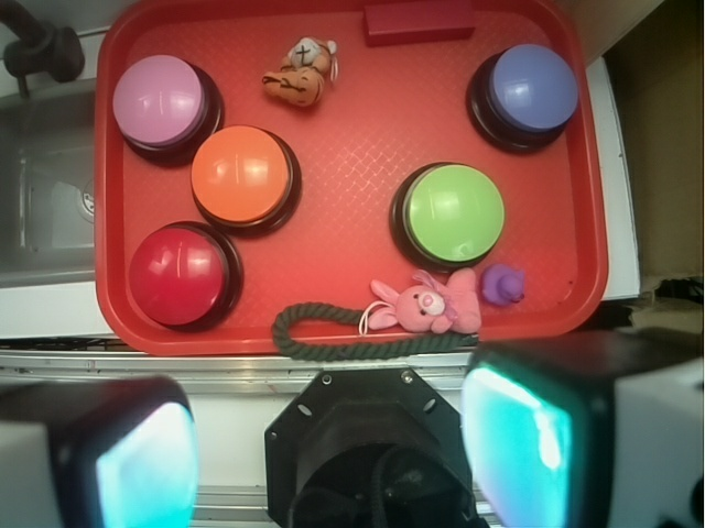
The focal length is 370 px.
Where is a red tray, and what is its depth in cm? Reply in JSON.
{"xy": [353, 144], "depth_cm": 29.4}
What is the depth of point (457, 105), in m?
0.297
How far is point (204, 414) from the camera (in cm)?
28.7
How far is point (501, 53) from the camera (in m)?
0.278
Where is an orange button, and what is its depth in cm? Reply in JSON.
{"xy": [242, 175], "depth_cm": 26.1}
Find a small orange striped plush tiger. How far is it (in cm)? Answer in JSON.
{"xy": [301, 75], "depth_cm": 26.6}
